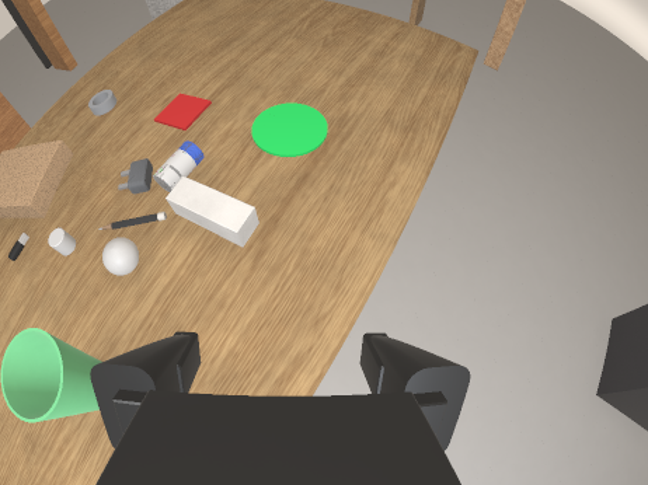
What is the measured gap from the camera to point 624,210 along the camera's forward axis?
1.26 metres

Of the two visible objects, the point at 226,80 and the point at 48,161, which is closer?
the point at 48,161

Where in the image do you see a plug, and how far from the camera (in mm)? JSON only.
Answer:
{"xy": [138, 177], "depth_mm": 375}

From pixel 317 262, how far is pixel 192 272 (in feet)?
0.44

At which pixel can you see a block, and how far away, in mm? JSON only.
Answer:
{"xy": [213, 210], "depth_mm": 339}

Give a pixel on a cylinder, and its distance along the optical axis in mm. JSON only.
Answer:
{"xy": [62, 241], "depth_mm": 328}

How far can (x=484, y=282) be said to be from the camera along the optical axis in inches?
41.57

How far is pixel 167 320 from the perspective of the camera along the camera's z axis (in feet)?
1.05

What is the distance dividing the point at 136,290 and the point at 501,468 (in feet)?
3.59

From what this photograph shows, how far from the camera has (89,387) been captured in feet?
0.77

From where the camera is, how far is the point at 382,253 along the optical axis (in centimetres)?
36.5

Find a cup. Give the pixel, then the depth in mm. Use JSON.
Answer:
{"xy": [41, 377], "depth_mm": 234}

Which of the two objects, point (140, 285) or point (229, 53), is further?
point (229, 53)

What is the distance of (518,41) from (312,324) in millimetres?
2533

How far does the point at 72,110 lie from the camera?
47.7 cm

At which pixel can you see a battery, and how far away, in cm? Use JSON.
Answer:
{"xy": [178, 166], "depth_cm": 37.4}

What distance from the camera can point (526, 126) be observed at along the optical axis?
141.8 cm

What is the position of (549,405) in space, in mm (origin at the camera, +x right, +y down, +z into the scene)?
(773, 504, 878)

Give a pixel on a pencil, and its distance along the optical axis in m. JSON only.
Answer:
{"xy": [135, 220], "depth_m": 0.362}

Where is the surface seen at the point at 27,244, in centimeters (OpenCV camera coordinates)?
(-41.7, -1.0, 35.4)

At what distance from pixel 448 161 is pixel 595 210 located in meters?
0.78

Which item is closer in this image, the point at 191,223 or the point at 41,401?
the point at 41,401

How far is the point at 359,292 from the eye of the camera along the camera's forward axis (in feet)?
1.13
